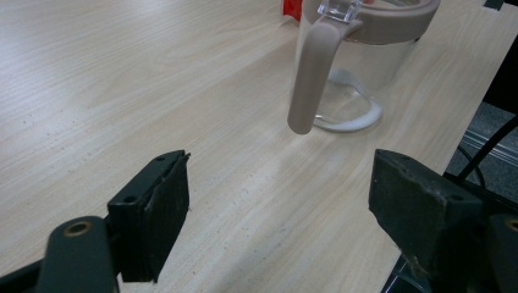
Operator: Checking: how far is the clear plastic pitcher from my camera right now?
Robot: 16.0 centimeters.
